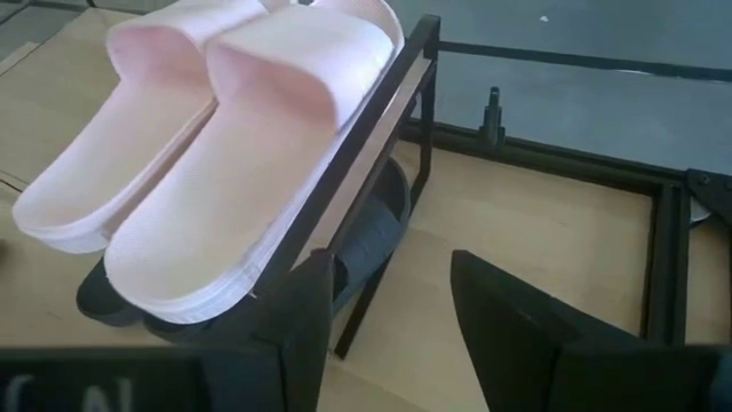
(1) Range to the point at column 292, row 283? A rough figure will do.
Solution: about 8 cm
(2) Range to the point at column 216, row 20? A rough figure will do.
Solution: about 22 cm
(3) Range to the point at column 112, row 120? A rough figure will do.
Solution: about 25 cm
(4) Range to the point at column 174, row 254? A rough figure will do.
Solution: about 18 cm
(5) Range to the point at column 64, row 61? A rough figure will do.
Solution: about 36 cm
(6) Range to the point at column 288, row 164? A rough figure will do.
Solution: about 20 cm
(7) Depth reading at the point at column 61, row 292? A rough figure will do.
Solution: about 40 cm
